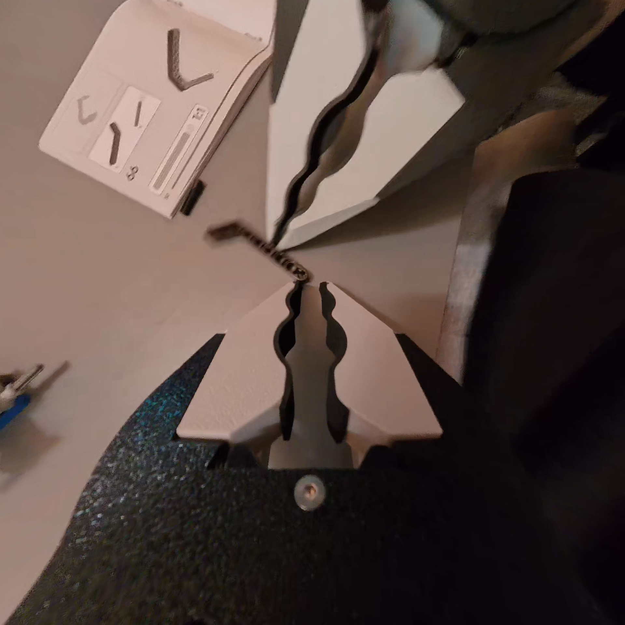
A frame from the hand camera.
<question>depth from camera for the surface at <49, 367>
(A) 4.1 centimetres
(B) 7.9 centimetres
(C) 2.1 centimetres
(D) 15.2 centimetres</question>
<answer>D</answer>
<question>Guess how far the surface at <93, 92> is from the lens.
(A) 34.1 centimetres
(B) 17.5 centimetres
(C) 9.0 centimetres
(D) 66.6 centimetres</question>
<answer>B</answer>
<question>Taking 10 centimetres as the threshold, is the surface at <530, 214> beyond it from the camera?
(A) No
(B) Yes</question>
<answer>B</answer>
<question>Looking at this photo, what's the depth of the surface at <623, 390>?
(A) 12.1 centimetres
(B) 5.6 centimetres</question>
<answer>A</answer>
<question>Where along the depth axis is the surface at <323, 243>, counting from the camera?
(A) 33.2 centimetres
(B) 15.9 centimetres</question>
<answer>B</answer>
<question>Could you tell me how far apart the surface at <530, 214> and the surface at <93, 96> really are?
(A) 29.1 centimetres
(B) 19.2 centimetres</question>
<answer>A</answer>
